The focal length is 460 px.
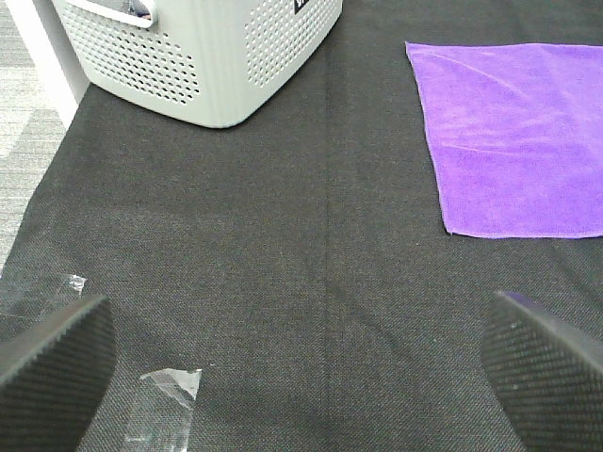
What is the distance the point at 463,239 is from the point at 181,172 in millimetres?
294

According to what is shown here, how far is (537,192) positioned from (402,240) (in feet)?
0.516

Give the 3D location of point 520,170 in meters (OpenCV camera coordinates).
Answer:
(0.236, -0.037, 0.500)

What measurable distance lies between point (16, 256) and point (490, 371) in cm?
43.3

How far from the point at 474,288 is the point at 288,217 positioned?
0.595ft

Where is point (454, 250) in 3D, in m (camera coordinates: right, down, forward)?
(0.145, 0.042, 0.436)

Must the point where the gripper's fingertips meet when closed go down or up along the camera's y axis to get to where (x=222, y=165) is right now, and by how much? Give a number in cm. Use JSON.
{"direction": "up", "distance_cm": 7.5}

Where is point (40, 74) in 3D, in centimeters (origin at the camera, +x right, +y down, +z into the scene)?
(-32.3, -16.3, 58.7)

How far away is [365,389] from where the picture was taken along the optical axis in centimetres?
35.3

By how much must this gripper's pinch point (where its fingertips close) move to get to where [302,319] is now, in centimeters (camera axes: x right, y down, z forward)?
(0.3, 6.4, 26.8)

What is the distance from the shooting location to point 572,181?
490mm

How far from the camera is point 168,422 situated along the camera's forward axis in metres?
0.336

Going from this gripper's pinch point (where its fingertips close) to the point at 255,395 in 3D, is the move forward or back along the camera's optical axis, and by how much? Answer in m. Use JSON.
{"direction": "forward", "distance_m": 0.228}

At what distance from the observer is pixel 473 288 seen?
0.410m

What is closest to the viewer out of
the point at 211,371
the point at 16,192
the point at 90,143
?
the point at 211,371

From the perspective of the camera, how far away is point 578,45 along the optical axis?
0.655 m

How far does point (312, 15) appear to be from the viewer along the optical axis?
0.576 meters

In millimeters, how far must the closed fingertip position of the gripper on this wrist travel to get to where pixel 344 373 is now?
261

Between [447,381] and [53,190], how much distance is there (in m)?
0.411

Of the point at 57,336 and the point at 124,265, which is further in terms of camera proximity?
the point at 124,265

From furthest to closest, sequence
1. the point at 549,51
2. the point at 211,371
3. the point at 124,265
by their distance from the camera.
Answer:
the point at 549,51 → the point at 124,265 → the point at 211,371

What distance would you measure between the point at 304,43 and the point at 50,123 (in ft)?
4.414

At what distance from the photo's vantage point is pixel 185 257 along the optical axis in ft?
1.402

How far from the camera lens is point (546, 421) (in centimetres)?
9.6

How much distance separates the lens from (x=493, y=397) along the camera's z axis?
1.149 feet

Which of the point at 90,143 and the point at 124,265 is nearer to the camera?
the point at 124,265

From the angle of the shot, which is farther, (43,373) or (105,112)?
(105,112)
